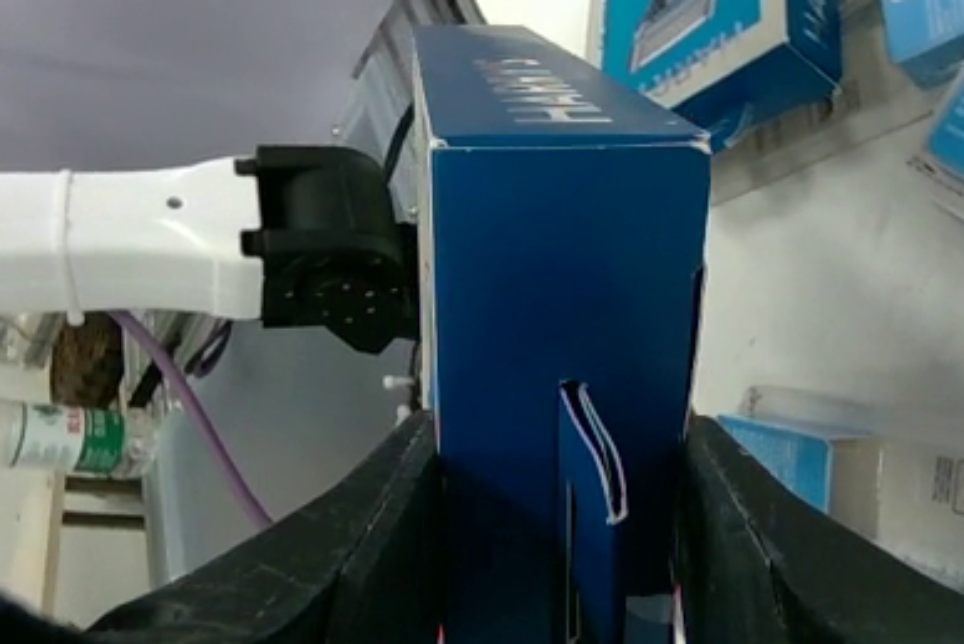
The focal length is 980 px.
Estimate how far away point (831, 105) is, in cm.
39.6
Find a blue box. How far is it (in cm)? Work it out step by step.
Pixel: (562, 185)
Opposite edges: (441, 445), (679, 445)
Size in pixels = 679 - 441 = 238 px
True size ≈ 3.0 cm
Distance = focal length * true size / size in pixels = 980 * 3.0 / 238 = 12.4 cm
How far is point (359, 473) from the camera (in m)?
0.113
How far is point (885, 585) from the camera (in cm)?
7.8
